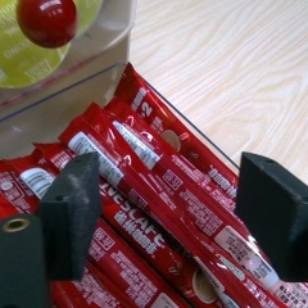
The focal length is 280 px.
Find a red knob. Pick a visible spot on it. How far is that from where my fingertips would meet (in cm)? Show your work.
Where the fingertips would meet: at (169, 172), depth ≈ 11.4 cm
Red knob: at (45, 19), depth ≈ 7.8 cm
Ahead = object depth - fingertip depth = 7.8 - 11.4 = -3.6 cm
Right of the fingertips ≈ -3.8 cm
Down from the fingertips ≈ -4.5 cm
Distance = √(ahead² + right² + down²) = √((-3.6)² + (-3.8)² + (-4.5)²) = 6.9 cm
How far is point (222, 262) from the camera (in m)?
0.110
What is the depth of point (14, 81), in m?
0.104
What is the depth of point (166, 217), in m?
0.116
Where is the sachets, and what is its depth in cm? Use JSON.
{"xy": [149, 193], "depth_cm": 12.1}
